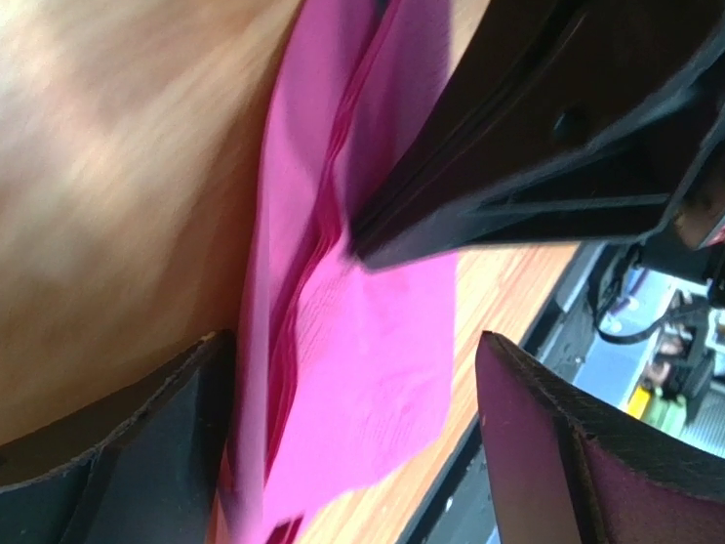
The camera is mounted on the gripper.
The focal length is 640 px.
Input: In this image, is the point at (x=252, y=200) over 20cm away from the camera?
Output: No.
